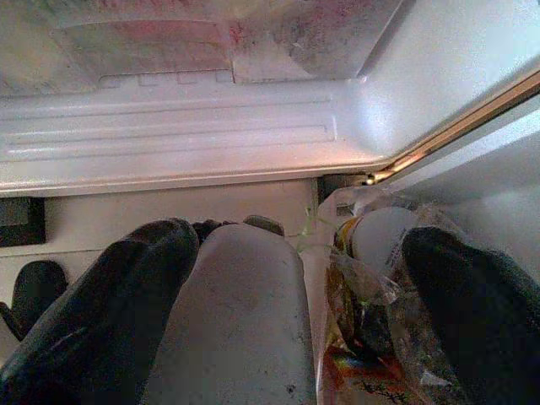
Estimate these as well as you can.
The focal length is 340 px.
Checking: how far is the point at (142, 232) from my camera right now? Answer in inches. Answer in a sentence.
Measured from the camera, the point at (142, 232) is 3.4 inches away.
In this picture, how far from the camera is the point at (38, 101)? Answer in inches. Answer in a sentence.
The estimated depth of the point at (38, 101) from the camera is 17.2 inches.
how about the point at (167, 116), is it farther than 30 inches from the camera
No.
